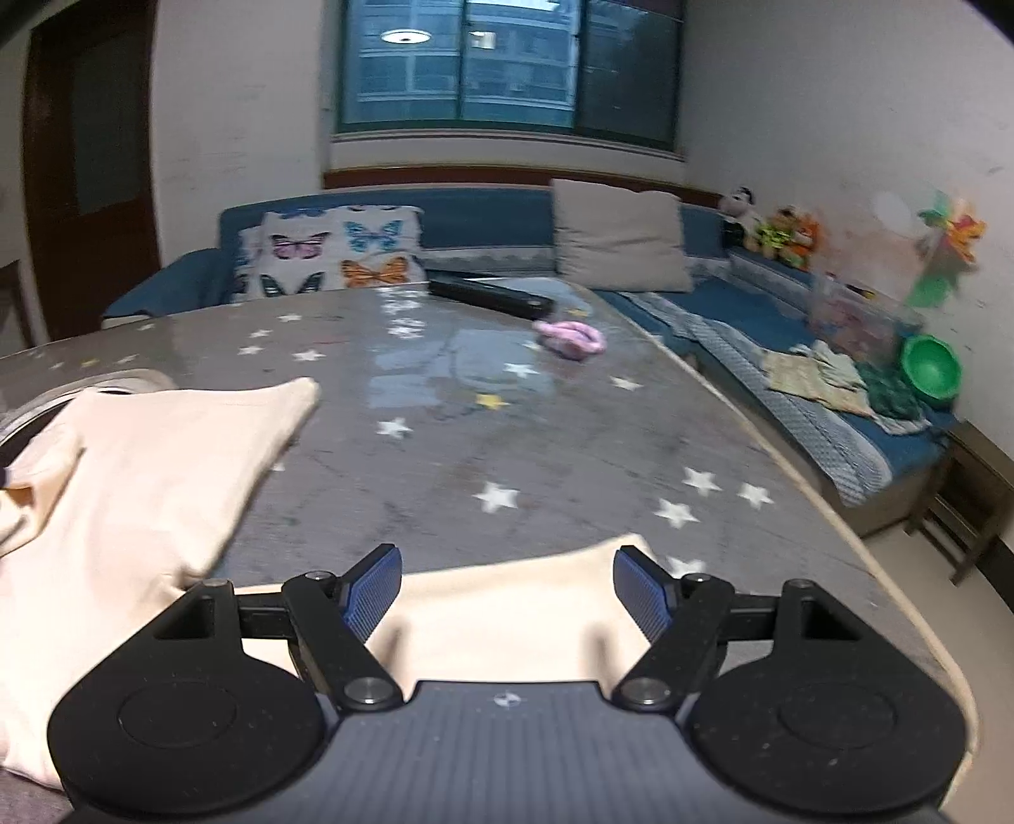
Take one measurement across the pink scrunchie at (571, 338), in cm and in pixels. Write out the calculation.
True span ≈ 6.0 cm
Opposite edges: (542, 340), (604, 340)
Apparent span = 604 − 542 = 62 px
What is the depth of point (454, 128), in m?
2.173
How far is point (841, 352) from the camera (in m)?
1.307
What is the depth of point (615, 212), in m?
1.731
